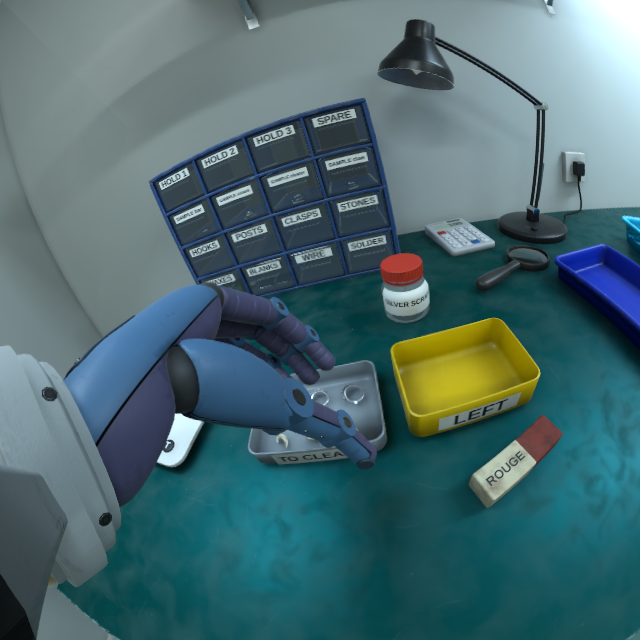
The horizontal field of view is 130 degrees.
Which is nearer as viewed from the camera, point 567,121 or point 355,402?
point 355,402

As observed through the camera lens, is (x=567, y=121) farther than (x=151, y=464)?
Yes

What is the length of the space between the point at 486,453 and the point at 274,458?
0.627ft

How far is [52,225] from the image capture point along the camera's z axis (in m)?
0.631

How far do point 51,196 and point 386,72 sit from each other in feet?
3.419

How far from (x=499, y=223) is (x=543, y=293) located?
0.262m

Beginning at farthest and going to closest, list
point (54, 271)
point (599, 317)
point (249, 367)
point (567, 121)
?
point (54, 271) → point (567, 121) → point (599, 317) → point (249, 367)

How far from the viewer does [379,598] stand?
127 millimetres

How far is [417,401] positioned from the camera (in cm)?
26.2

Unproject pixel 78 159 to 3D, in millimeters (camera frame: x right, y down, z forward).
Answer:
(-711, -472, 514)

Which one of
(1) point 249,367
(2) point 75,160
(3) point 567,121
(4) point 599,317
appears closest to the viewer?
(1) point 249,367

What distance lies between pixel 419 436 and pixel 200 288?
21.4 centimetres

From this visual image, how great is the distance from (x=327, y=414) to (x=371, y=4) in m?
0.749

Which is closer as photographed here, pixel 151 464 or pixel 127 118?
pixel 151 464

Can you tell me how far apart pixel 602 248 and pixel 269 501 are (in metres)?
0.624

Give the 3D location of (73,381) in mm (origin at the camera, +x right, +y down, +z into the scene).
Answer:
(-64, 16, 52)

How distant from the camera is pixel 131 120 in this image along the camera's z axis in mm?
474

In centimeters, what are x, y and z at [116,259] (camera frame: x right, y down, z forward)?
(-64.2, -19.1, 71.5)

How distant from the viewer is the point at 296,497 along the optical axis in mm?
216

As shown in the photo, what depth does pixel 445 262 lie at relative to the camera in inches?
18.23

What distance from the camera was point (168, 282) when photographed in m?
0.760

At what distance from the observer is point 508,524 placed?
0.139 m

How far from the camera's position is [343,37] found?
0.378 m
